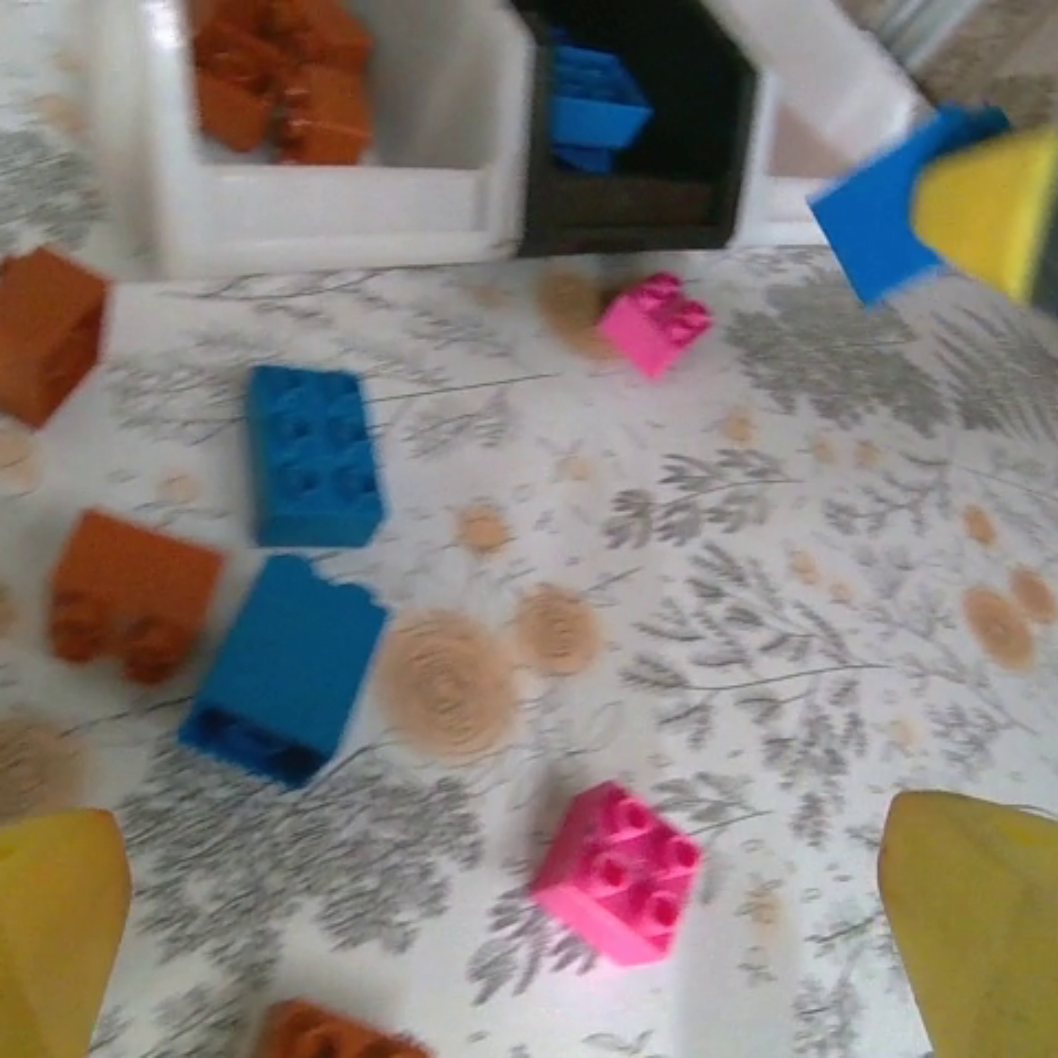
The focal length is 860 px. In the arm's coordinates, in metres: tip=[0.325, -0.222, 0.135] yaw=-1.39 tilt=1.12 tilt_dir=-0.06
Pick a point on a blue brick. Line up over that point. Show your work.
Blue brick: pixel (274, 699)
Spot straight below the gripper: (262, 982)
Error right in the image ≈ -0.011 m
Error up in the image ≈ 0.049 m
Image right, in the arm's axes = (cos(yaw), sin(yaw)) = (cos(-1.39), sin(-1.39)) = (0.180, -0.984)
Image up, in the arm's axes = (-sin(yaw), cos(yaw)) = (0.984, 0.180)
Move = error right × image right + error up × image up = -0.011 × (0.180, -0.984) + 0.049 × (0.984, 0.180) = (0.046, 0.020) m
Target = tip + move = (0.325, -0.222) + (0.046, 0.020) = (0.371, -0.202) m
Distance to move = √(0.046² + 0.020²) = 0.050 m
Lined up before moving (within 0.02 m)? 0.050 ≥ 0.02, so no
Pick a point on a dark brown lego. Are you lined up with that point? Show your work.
Dark brown lego: pixel (29, 342)
Spot straight below the gripper: (262, 982)
Error right in the image ≈ -0.079 m
Error up in the image ≈ 0.122 m
Image right, in the arm's axes = (cos(yaw), sin(yaw)) = (cos(-1.39), sin(-1.39)) = (0.180, -0.984)
Image up, in the arm's axes = (-sin(yaw), cos(yaw)) = (0.984, 0.180)
Move = error right × image right + error up × image up = -0.079 × (0.180, -0.984) + 0.122 × (0.984, 0.180) = (0.106, 0.100) m
Target = tip + move = (0.325, -0.222) + (0.106, 0.100) = (0.431, -0.122) m
Distance to move = √(0.106² + 0.100²) = 0.146 m
Lined up (within 0.02 m)? 0.146 ≥ 0.02, so no
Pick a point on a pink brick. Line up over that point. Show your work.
Pink brick: pixel (618, 871)
Spot straight below the gripper: (262, 982)
Error right in the image ≈ 0.077 m
Error up in the image ≈ 0.025 m
Image right, in the arm's axes = (cos(yaw), sin(yaw)) = (cos(-1.39), sin(-1.39)) = (0.180, -0.984)
Image up, in the arm's axes = (-sin(yaw), cos(yaw)) = (0.984, 0.180)
Move = error right × image right + error up × image up = 0.077 × (0.180, -0.984) + 0.025 × (0.984, 0.180) = (0.038, -0.071) m
Target = tip + move = (0.325, -0.222) + (0.038, -0.071) = (0.363, -0.293) m
Distance to move = √(0.038² + (-0.071)²) = 0.081 m
Lined up before moving (within 0.02 m)? 0.081 ≥ 0.02, so no
